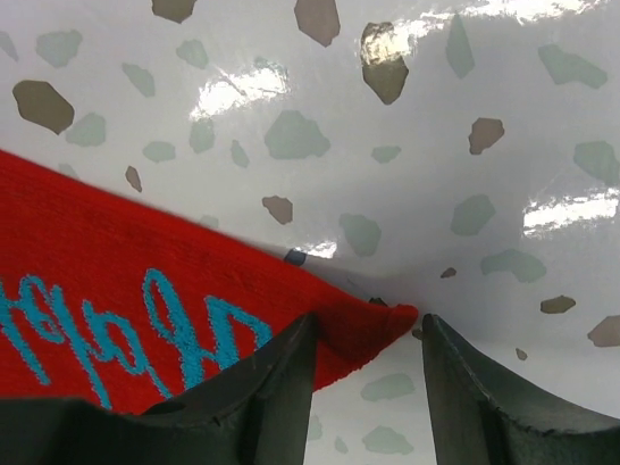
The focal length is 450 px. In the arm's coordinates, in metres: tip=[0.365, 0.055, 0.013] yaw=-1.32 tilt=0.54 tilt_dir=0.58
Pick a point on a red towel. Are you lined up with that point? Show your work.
Red towel: pixel (130, 304)
Going straight down, the gripper lands at: (369, 321)
Offset right in the picture: about -0.091 m
Offset up in the picture: about 0.000 m
Picture right, in the arm's axes = (cos(yaw), sin(yaw)) = (cos(-1.32), sin(-1.32)) = (0.248, -0.969)
Picture up, in the arm's axes = (-sin(yaw), cos(yaw)) = (0.969, 0.248)
Move = offset right * picture right + offset up * picture up = -0.091 * (0.248, -0.969) + 0.000 * (0.969, 0.248) = (-0.023, 0.088) m
Target = tip + move = (0.365, 0.055) + (-0.023, 0.088) = (0.342, 0.143) m
Length of the move = sqrt((-0.023)^2 + 0.088^2) = 0.091 m
Lined up (within 0.02 m)? 0.091 >= 0.02, so no
